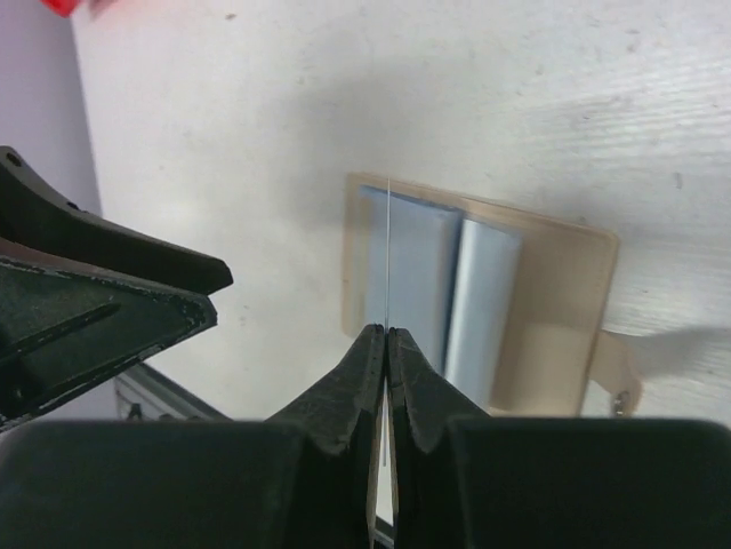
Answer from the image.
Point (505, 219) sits 22.5 cm from the camera.
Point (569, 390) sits 21.5 cm from the camera.
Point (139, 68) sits 50.9 cm from the camera.
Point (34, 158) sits 67.2 cm from the camera.
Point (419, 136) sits 25.4 cm from the camera.
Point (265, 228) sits 38.2 cm from the camera.
